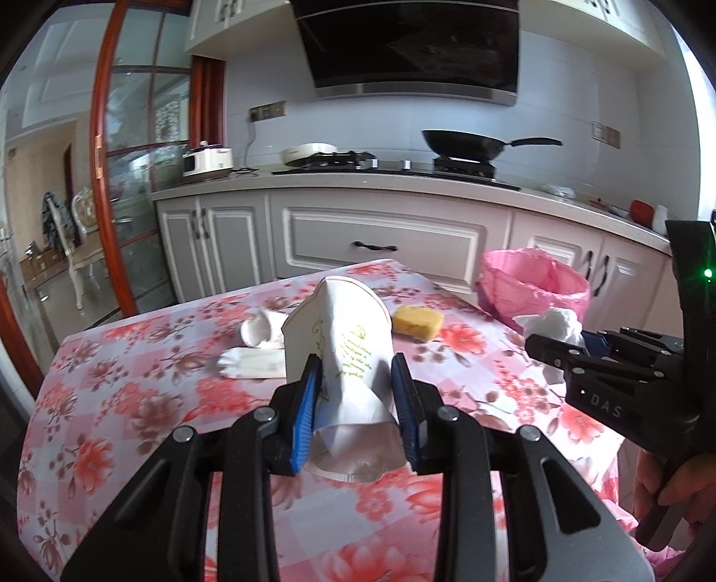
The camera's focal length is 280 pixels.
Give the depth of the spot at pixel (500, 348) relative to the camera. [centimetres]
It's about 36.1 centimetres away.
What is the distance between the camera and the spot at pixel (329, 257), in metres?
Approximately 0.862 metres.
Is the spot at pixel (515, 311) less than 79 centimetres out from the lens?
yep
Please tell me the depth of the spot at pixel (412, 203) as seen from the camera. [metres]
Its depth is about 0.691 metres.
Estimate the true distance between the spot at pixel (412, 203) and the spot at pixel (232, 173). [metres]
About 1.176 metres.
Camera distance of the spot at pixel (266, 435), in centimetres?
Roughly 7.0 centimetres.
